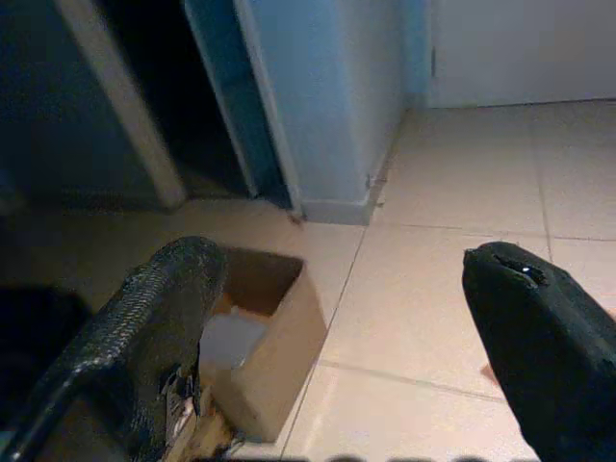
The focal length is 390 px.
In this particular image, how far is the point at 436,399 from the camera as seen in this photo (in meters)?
0.830

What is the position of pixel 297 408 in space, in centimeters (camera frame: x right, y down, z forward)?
(-2.9, 40.0, 87.5)

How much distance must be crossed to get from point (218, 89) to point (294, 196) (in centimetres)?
40.8

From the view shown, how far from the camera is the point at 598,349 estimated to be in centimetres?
6.0

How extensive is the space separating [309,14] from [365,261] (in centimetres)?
65.3

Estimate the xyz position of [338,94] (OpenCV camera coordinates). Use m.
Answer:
(0.070, -0.345, 1.001)

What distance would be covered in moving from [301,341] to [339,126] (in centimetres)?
56.8

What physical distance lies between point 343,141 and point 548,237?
61.7 centimetres

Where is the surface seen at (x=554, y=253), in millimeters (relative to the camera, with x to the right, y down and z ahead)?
(638, 62, 1020)

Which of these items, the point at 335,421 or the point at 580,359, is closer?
the point at 580,359

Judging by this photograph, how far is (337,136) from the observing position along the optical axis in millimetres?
1083

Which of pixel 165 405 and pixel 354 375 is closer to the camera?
pixel 165 405

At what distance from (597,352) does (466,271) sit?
0.039 meters

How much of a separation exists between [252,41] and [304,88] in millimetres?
169

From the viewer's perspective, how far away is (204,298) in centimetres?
9.3

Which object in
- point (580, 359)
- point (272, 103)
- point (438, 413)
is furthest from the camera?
point (272, 103)

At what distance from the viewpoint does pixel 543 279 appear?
0.074 meters

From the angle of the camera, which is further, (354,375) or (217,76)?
(217,76)

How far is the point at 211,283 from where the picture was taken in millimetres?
93

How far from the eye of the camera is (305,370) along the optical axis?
909 mm

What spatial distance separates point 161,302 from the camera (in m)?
0.070

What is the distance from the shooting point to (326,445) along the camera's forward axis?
0.811m

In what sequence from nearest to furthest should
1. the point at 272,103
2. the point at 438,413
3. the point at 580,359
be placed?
the point at 580,359 < the point at 438,413 < the point at 272,103
